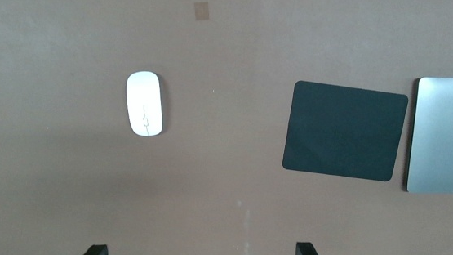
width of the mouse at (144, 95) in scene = 5.8 centimetres.
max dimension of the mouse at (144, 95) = 11.3 centimetres.
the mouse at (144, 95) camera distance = 55.1 centimetres.
